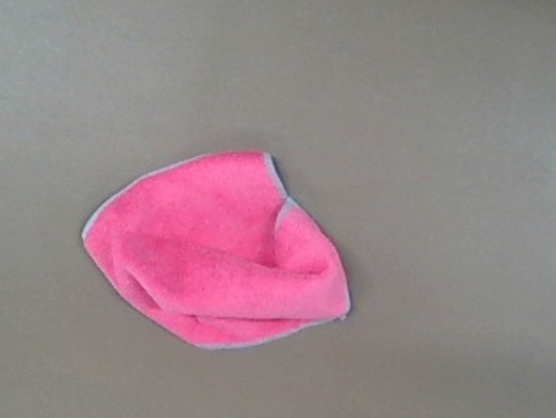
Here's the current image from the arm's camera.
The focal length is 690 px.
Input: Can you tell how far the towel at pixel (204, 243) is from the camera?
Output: 55.6 centimetres
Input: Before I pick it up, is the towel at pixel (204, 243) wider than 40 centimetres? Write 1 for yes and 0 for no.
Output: 0
